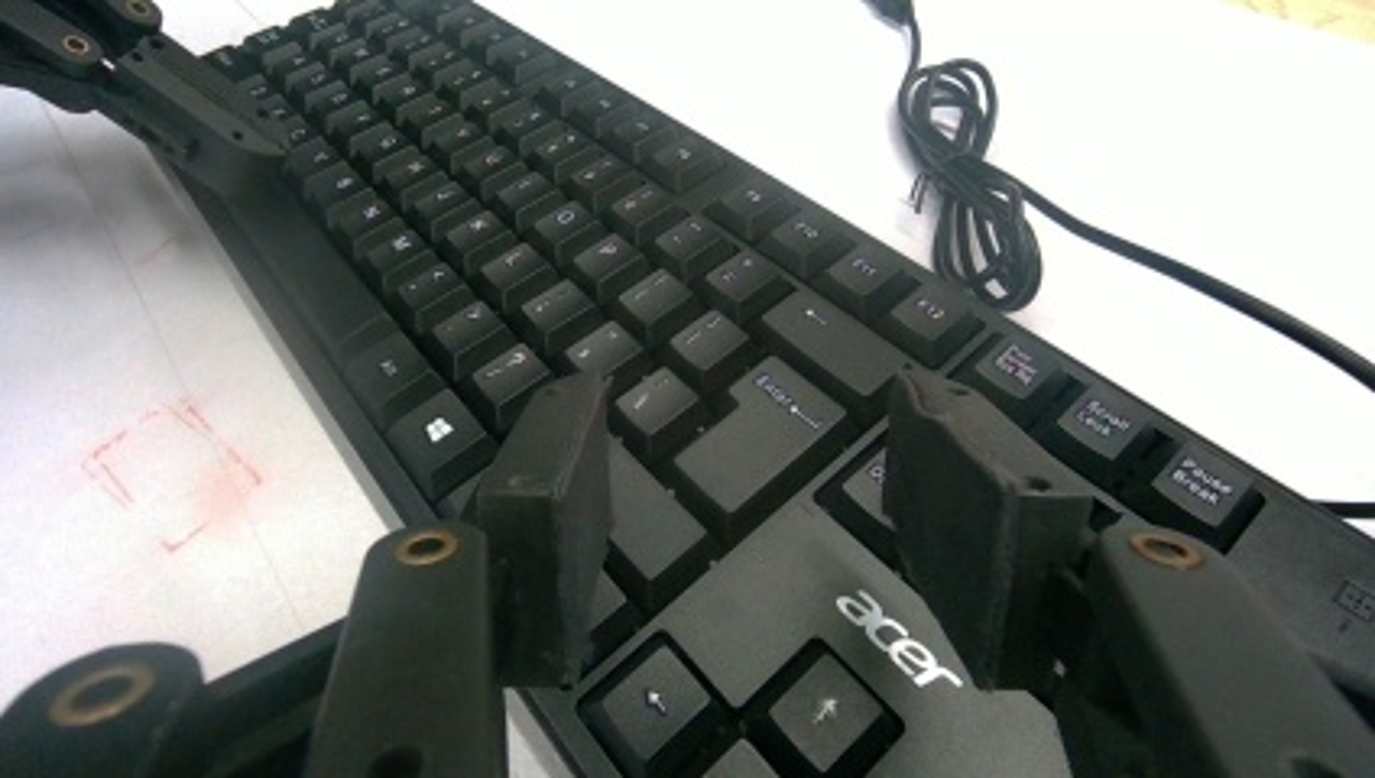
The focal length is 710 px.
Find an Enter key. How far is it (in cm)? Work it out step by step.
Location: (779, 432)
Edges: (694, 508), (816, 386)
Apparent span = √((816 − 694)² + (508 − 386)²) = 173 px
True span ≈ 3.6 cm
Distance = focal length × true span ÷ apparent span = 710 × 3.6 ÷ 173 = 14.8 cm
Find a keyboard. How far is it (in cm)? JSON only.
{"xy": [504, 235], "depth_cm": 18.4}
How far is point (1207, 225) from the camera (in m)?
0.205
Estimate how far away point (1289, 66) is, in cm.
25.8
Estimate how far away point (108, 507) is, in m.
0.164
